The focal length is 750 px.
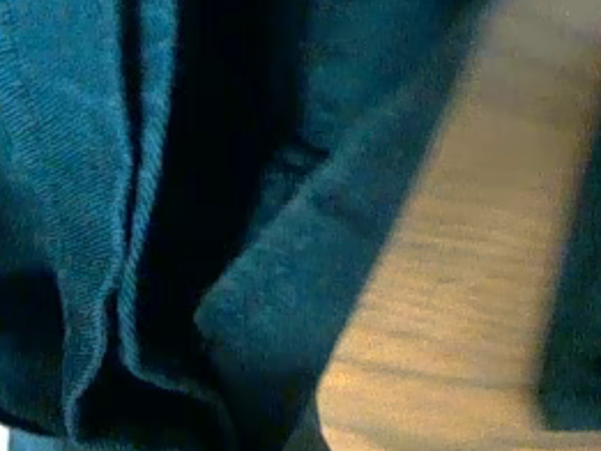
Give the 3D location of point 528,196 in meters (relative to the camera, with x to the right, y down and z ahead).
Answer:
(0.111, -0.015, 0.384)

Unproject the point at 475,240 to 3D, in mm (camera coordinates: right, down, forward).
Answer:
(84, 7, 379)

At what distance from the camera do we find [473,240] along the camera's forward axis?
379mm

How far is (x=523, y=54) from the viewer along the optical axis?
1.272 ft

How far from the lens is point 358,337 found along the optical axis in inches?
14.46

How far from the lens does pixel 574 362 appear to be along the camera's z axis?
36.2 centimetres

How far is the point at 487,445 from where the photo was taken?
1.226 ft

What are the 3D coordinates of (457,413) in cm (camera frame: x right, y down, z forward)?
(7.3, 8.9, 37.3)

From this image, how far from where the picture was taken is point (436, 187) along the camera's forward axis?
14.85 inches

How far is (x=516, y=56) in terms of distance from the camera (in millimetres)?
387

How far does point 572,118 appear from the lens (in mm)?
389

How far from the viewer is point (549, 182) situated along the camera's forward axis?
1.266 ft
